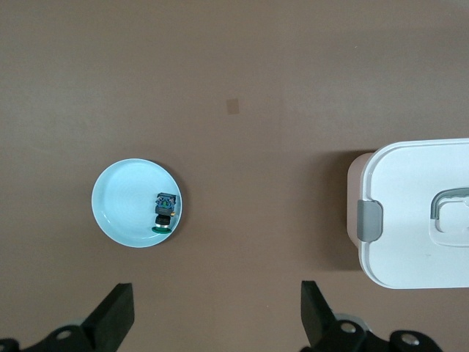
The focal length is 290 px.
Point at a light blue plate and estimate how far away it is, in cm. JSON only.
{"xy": [127, 187], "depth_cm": 58.7}
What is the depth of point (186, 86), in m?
0.559
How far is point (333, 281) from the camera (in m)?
0.610
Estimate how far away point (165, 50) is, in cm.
55.1
